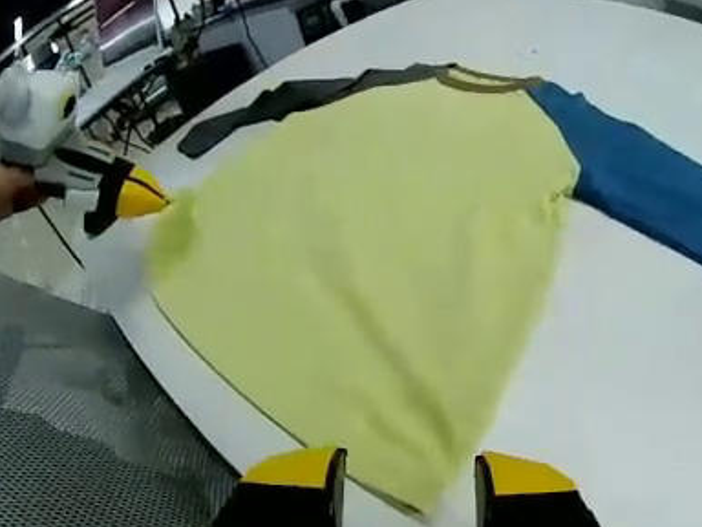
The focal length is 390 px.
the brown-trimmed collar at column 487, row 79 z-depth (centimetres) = 40.5
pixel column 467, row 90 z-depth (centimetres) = 39.4
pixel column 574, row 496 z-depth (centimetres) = 6.8
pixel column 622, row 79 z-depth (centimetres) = 35.9
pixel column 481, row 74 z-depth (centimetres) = 41.9
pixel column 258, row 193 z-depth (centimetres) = 36.2
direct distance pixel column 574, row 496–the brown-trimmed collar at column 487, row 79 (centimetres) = 45.0
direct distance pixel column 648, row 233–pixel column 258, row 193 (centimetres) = 33.4
